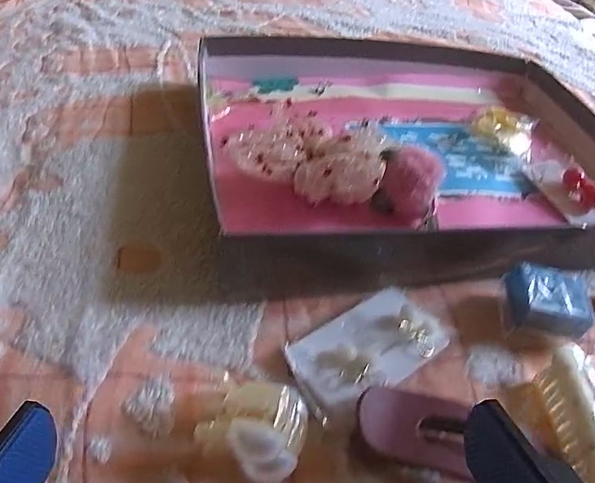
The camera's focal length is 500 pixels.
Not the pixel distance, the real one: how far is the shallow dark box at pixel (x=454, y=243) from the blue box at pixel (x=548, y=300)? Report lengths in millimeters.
52
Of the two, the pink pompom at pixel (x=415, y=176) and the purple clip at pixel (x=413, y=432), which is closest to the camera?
purple clip
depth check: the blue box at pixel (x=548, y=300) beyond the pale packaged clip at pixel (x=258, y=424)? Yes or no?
yes
